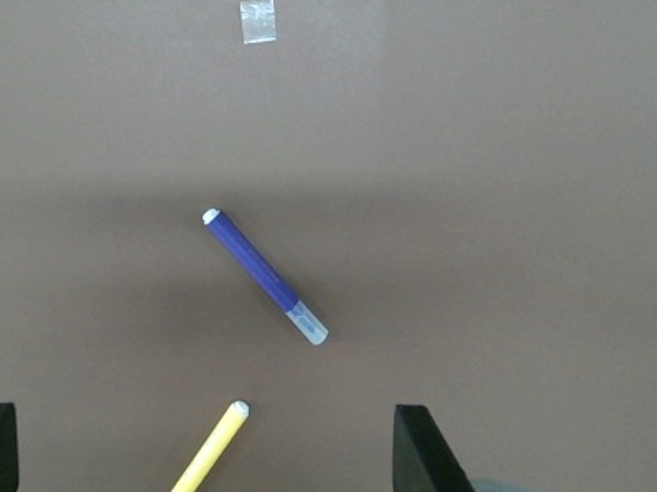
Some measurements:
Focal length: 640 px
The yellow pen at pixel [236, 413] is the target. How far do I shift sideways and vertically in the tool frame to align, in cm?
The gripper should go 0.1 centimetres right and 15.1 centimetres down.
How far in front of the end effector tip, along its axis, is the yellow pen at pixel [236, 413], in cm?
32.2 centimetres in the pointing direction.
